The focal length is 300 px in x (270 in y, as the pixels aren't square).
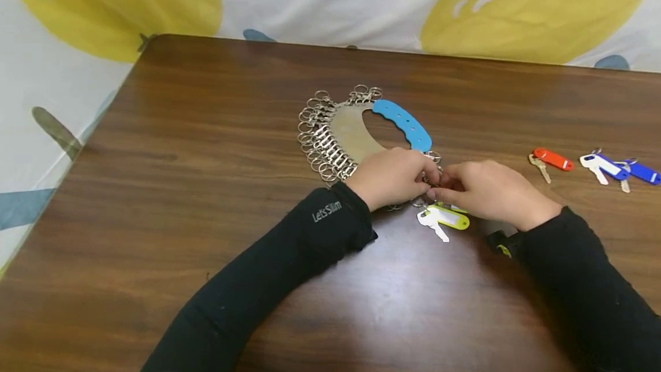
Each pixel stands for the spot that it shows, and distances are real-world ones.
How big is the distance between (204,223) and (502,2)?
1.783 ft

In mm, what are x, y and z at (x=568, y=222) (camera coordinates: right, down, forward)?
(232, 39, 280)

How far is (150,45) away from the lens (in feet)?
1.836

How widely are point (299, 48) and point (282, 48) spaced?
31mm

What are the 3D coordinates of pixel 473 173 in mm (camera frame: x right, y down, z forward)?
(164, -16, 333)

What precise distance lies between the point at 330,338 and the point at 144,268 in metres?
0.240

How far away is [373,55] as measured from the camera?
0.539 meters

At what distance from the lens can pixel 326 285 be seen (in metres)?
0.352

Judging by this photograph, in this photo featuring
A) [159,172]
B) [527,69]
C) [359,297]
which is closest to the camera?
[359,297]

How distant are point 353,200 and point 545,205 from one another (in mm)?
189

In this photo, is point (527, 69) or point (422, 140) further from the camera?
point (527, 69)

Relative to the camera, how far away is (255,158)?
16.98 inches

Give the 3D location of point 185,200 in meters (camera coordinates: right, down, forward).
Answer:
(-0.194, 0.021, 0.405)

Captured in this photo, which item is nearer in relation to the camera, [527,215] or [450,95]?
[527,215]

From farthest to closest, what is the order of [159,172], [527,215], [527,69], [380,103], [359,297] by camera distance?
[527,69] > [380,103] > [159,172] > [359,297] > [527,215]

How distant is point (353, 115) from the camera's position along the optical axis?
464mm

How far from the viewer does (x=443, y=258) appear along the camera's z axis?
1.194ft

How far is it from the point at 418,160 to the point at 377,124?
14.5cm

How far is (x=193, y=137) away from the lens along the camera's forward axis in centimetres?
45.7

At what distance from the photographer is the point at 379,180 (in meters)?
0.311

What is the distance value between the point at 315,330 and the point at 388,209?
18.1 cm

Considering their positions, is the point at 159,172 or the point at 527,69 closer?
the point at 159,172

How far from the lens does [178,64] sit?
0.536 m
